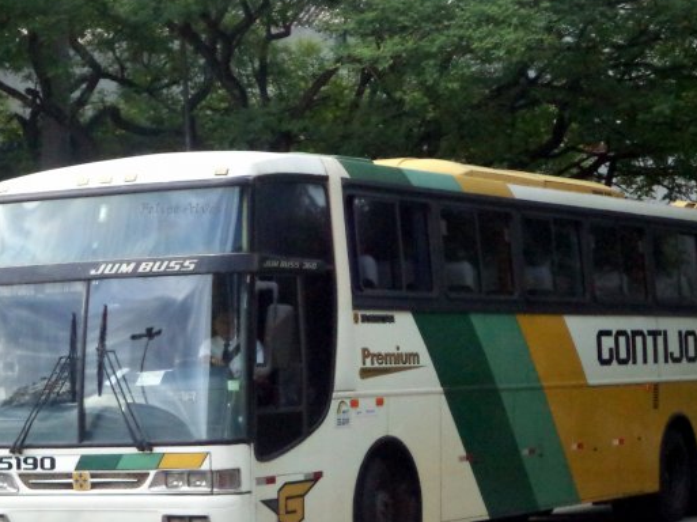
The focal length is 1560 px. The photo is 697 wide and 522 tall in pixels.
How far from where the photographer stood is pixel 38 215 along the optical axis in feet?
40.2

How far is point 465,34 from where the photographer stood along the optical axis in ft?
60.5

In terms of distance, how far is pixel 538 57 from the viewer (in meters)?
19.2

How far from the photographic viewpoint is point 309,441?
38.4 feet

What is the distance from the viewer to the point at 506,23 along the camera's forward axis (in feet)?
60.6

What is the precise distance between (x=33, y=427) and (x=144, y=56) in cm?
1359

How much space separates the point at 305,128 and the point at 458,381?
807 centimetres

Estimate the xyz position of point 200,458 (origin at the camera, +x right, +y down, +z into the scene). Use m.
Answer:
(-1.04, 1.39, 10.96)

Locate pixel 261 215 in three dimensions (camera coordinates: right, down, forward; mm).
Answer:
(-644, -337, 11607)

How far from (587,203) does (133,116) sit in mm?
11082

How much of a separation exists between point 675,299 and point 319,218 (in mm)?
6673

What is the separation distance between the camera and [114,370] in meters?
11.4

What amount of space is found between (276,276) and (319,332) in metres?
0.67

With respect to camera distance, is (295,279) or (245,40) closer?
(295,279)

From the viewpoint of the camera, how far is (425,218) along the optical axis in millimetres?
13618

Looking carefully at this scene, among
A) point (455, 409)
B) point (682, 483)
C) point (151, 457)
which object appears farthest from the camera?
point (682, 483)

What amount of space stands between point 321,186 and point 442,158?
8666 millimetres

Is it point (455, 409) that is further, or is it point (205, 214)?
point (455, 409)

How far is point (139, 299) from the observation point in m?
11.5

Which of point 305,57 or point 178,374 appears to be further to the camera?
point 305,57

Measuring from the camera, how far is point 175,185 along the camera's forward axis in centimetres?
1173

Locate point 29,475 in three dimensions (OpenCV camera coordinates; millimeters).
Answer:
(-2333, 1564, 11440)

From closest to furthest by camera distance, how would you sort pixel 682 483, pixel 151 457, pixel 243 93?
1. pixel 151 457
2. pixel 682 483
3. pixel 243 93
